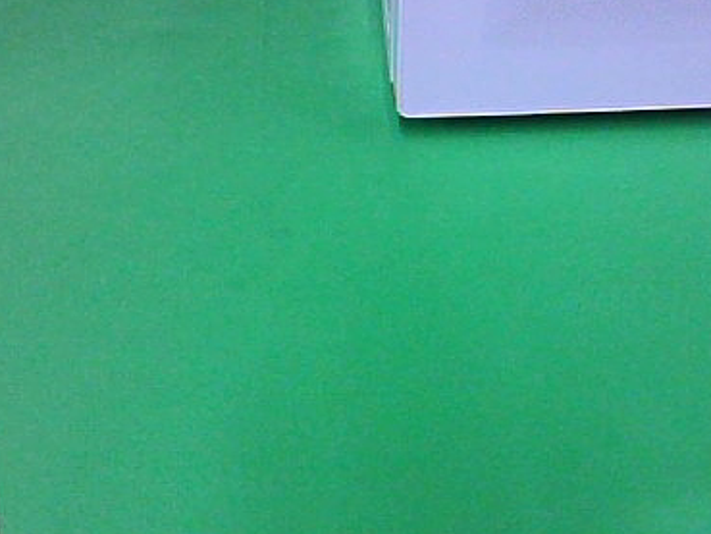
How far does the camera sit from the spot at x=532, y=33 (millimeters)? about 487 mm
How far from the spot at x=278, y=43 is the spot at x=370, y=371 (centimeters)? about 25.8 cm
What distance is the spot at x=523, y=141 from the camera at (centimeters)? about 52.2 cm
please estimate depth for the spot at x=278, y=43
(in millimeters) about 595 mm
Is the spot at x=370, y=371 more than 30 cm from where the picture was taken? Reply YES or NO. YES
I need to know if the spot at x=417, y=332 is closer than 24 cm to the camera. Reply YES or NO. NO
